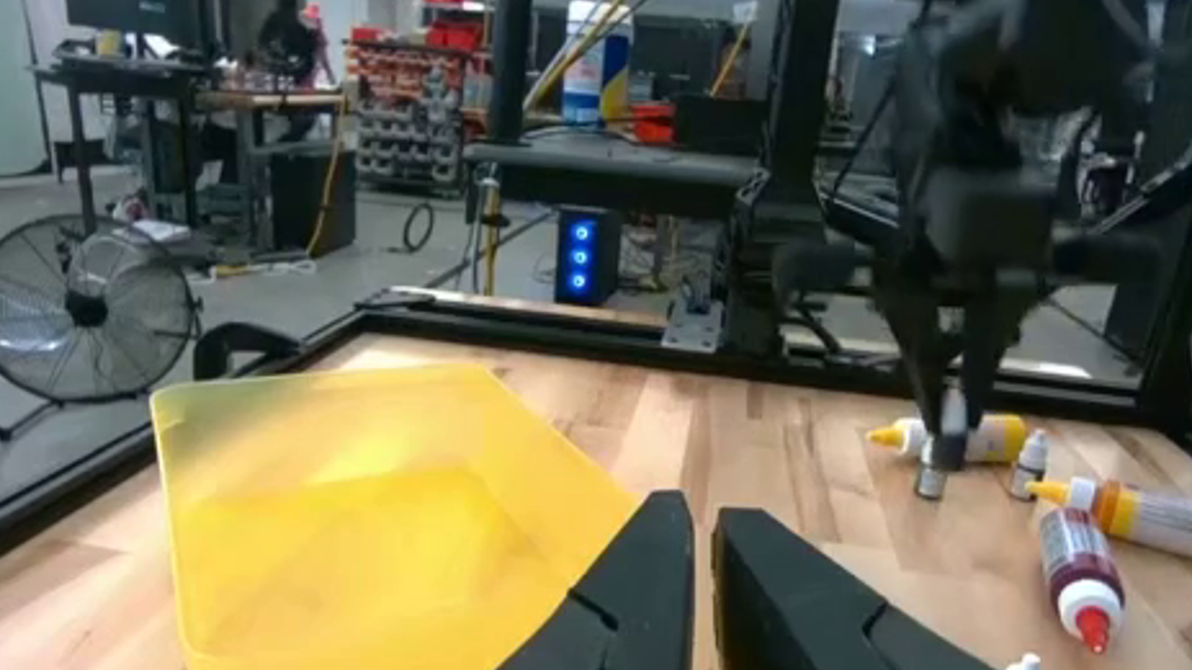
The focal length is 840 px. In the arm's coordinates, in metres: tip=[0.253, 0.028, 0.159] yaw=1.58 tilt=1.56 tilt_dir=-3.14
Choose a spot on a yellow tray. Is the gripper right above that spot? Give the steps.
Yellow tray: pixel (397, 516)
Going straight down, the gripper lands: below the picture
Offset right in the picture ≈ -0.136 m
Offset up in the picture ≈ 0.345 m
Picture right, in the arm's axes = (cos(yaw), sin(yaw)) = (cos(1.58), sin(1.58)) = (-0.009, 1.000)
Picture up, in the arm's axes = (-sin(yaw), cos(yaw)) = (-1.000, -0.009)
Move = offset right × picture right + offset up × picture up = -0.136 × (-0.009, 1.000) + 0.345 × (-1.000, -0.009) = (-0.344, -0.139) m
New position = tip + move = (0.253, 0.028) + (-0.344, -0.139) = (-0.091, -0.111) m
Distance to move = √((-0.344)² + (-0.139)²) = 0.371 m
Lined up (within 0.02 m)? 0.371 ≥ 0.02, so no
